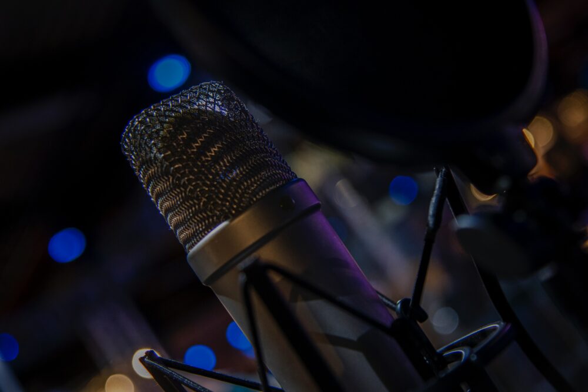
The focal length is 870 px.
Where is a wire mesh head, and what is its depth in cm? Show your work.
Position in the image: (202, 159)
Opposite edges: (133, 118), (262, 196)
Size in pixels = √((262 − 133)² + (196 − 118)²) = 151 px
True size ≈ 6.1 cm
Depth = focal length × true size / size in pixels = 870 × 6.1 / 151 = 35.1 cm
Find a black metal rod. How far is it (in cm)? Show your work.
Position in the image: (429, 238)
Opposite edges: (418, 320), (444, 167)
Size in pixels = √((444 − 418)² + (320 − 167)²) = 155 px
True size ≈ 6.2 cm
Depth = focal length × true size / size in pixels = 870 × 6.2 / 155 = 34.8 cm
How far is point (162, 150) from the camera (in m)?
0.35
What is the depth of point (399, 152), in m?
0.27
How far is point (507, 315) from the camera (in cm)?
34.2
